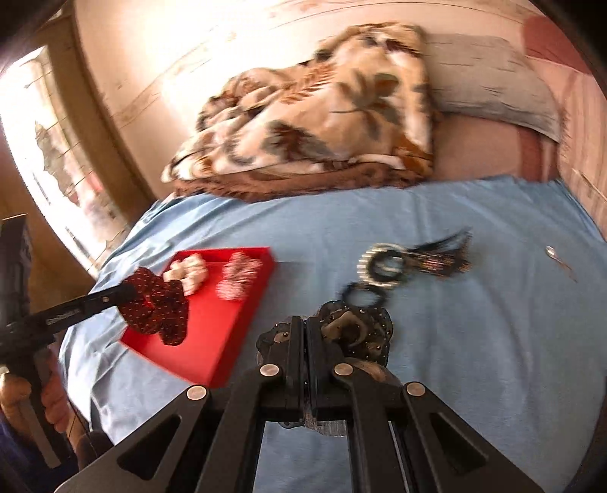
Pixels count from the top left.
Of the spot at pixel (144, 317) and the spot at pixel (342, 173), the more distant from the viewpoint is the spot at pixel (342, 173).
The z-distance from the camera to the spot at pixel (392, 74) is 311 mm.
From the viewpoint of this photo, the spot at pixel (197, 146) is 617 mm away.
In the comparison between the spot at pixel (260, 253) and the spot at pixel (474, 379), the closer to the camera is the spot at pixel (474, 379).
The spot at pixel (198, 394) appears at a camera distance of 62 mm.
The distance separating the spot at pixel (392, 74) and the spot at pixel (197, 146) is roughly 585 mm.
